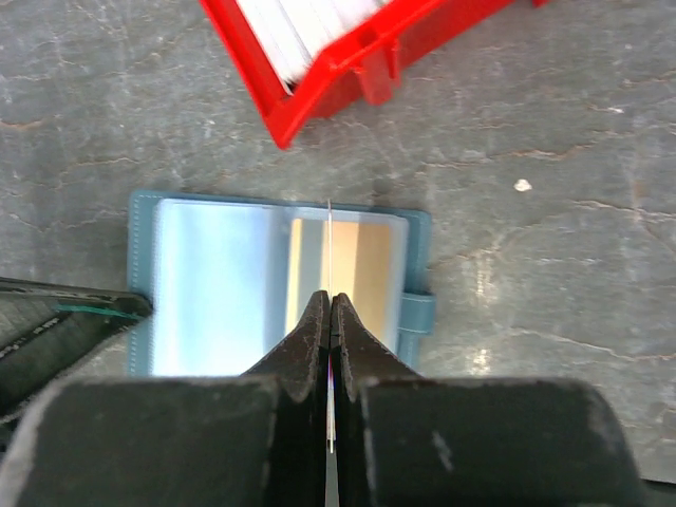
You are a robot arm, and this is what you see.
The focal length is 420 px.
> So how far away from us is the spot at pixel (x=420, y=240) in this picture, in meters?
The camera sees the spot at pixel (x=420, y=240) at a depth of 0.213 m.
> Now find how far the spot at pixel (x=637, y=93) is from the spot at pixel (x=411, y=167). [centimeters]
The straight-line distance between the spot at pixel (x=411, y=167) and the spot at pixel (x=637, y=93) is 11.4 cm.
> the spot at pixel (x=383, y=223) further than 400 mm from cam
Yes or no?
No
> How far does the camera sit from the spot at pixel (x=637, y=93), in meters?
The distance from the camera to the spot at pixel (x=637, y=93) is 0.200 m.
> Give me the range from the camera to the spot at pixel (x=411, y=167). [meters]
Relative to the camera, the spot at pixel (x=411, y=167) sits at a depth of 0.221 m.
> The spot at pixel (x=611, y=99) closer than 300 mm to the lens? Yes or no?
Yes
